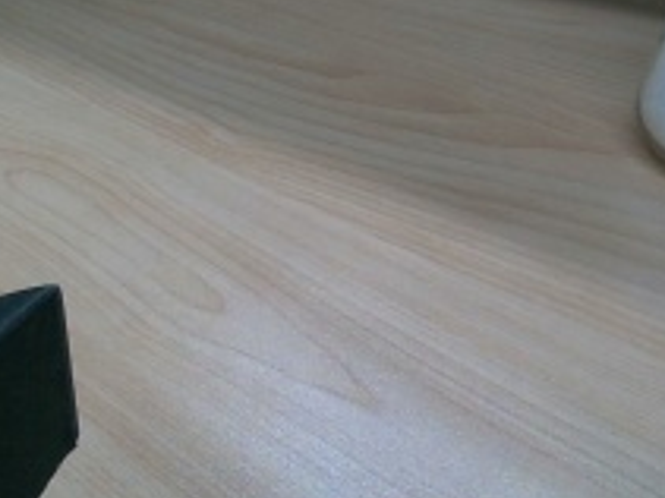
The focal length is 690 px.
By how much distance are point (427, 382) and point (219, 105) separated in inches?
7.98

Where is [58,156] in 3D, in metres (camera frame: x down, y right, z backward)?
(-0.043, -0.126, -0.317)

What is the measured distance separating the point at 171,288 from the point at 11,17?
309mm

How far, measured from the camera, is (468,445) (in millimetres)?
187

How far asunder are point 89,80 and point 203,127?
0.09 meters

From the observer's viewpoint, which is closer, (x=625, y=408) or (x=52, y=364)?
(x=52, y=364)

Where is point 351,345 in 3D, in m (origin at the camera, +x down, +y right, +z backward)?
(0.031, 0.006, -0.219)

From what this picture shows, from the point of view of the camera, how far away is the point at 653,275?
0.24 meters

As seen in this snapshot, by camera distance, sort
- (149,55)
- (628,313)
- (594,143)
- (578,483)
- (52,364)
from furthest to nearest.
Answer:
1. (149,55)
2. (594,143)
3. (628,313)
4. (578,483)
5. (52,364)

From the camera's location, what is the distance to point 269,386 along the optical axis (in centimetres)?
20.7

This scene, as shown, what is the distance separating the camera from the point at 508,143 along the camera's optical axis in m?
0.31

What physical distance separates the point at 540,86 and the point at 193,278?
0.21 metres

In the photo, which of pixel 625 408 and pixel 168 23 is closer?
pixel 625 408

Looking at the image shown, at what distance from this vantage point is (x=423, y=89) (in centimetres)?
35.5

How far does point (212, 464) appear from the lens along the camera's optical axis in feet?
0.61

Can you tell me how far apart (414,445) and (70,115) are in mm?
253

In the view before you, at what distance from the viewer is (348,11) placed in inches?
17.50

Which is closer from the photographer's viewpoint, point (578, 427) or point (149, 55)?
point (578, 427)

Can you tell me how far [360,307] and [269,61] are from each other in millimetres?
207

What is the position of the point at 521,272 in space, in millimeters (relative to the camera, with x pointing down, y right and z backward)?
(8, 67, -242)

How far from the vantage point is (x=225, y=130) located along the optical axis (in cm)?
33.0

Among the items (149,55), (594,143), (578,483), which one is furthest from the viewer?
(149,55)

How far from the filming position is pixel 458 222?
0.27m
